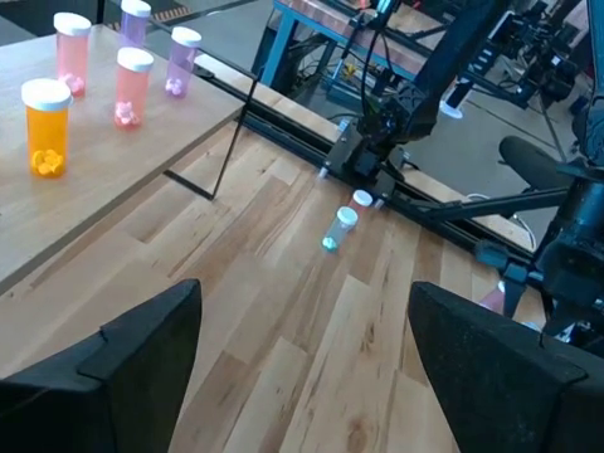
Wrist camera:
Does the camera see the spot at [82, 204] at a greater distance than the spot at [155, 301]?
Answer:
yes
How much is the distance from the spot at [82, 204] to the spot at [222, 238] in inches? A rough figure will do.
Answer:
10 in
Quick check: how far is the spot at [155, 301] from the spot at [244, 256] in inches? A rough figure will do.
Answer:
16 in
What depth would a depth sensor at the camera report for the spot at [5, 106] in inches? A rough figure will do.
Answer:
12 in
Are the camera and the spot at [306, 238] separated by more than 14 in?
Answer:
yes
